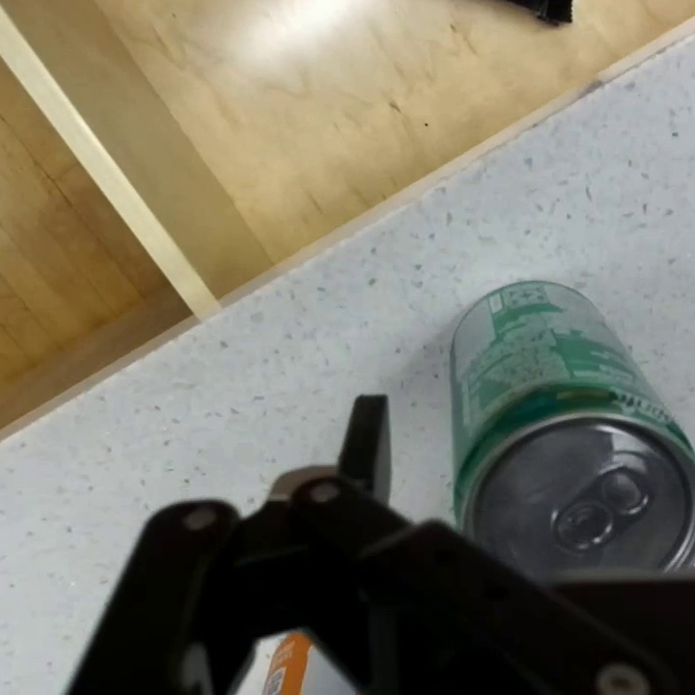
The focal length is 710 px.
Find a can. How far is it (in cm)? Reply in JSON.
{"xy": [579, 488], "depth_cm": 15.1}
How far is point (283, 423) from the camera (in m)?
0.254
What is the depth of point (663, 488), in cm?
15.2
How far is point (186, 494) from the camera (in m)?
0.265
